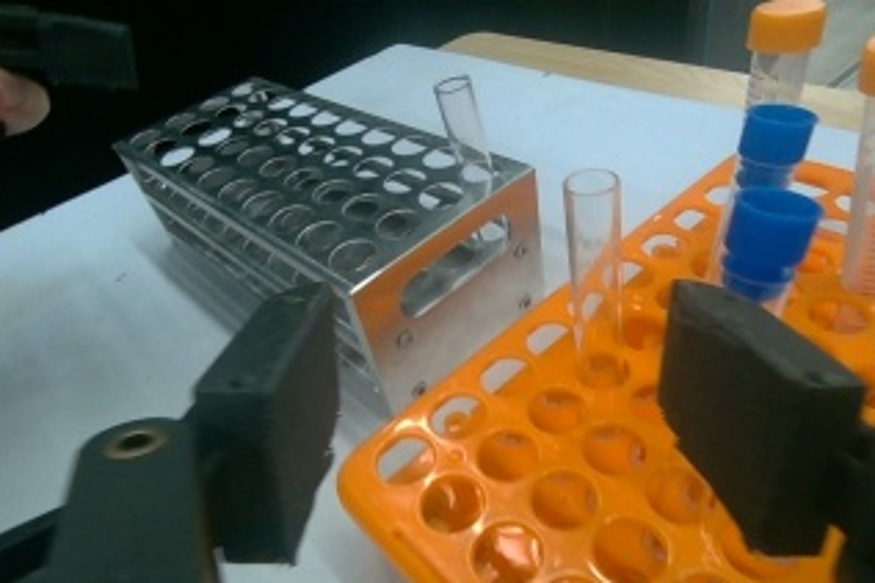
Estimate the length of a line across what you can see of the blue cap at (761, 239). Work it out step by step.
Real span ~ 1.4 cm
Edge pixels: (730, 226), (801, 256)
Span in pixels = sqrt((801 - 730)**2 + (256 - 226)**2) = 77 px
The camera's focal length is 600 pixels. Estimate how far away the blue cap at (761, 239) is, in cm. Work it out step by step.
Distance = focal length * real span / span in pixels = 600 * 1.4 / 77 = 10.9 cm
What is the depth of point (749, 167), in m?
0.152
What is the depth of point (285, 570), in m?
0.219
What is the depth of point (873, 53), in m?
0.157
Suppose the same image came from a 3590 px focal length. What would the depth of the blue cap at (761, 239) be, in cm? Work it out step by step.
Distance = focal length * real span / span in pixels = 3590 * 1.4 / 77 = 65.3 cm
